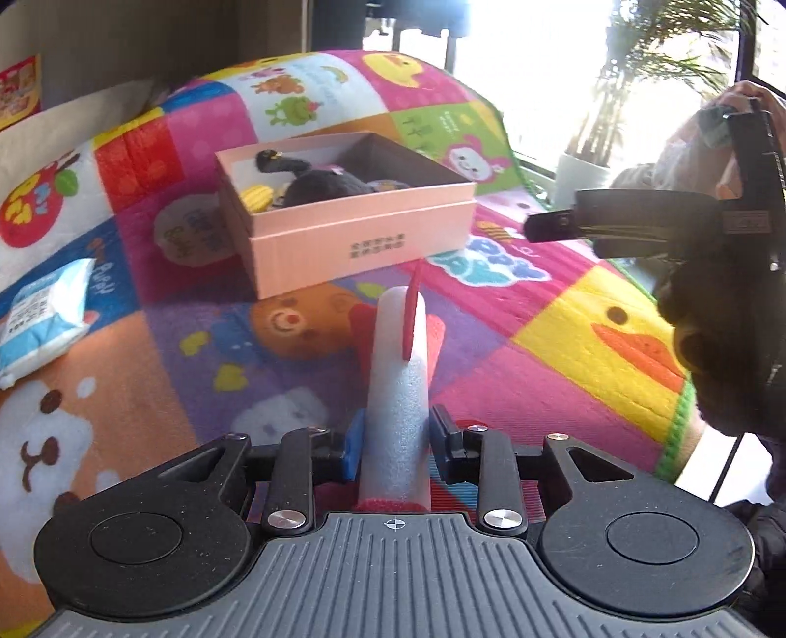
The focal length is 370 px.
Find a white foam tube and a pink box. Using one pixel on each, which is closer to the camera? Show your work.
White foam tube: at (394, 462), depth ≈ 12.0 cm
Pink box: at (295, 247), depth ≈ 24.5 cm
Compare the depths: 12.0 < 24.5
Answer: white foam tube
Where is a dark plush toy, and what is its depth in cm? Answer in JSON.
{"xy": [312, 184], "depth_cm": 27.1}
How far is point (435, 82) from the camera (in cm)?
53.7
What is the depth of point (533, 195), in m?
0.521
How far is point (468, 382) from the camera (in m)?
0.214
